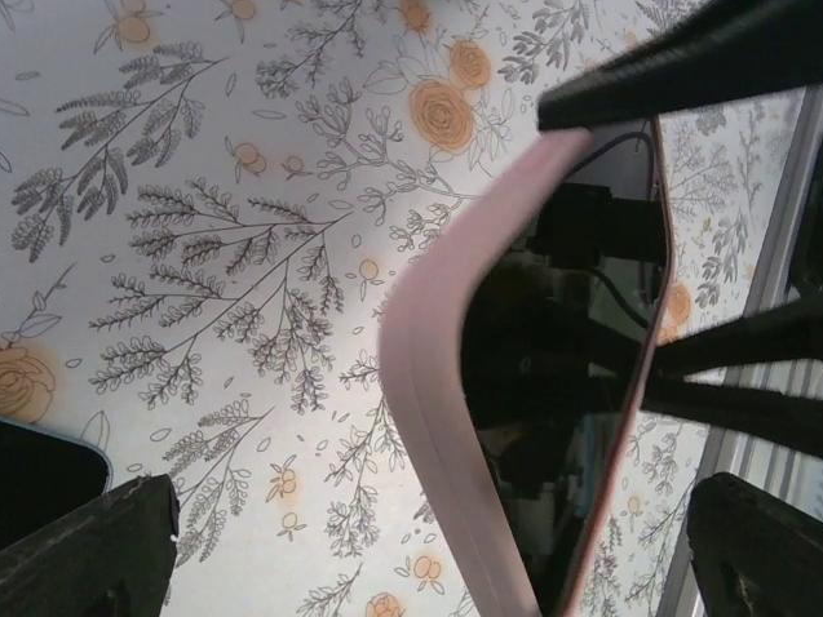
Prompt: how far from the pink case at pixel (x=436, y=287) are the gripper tips right now
(in m) Reply in plain English.
Response: The pink case is 0.043m away.

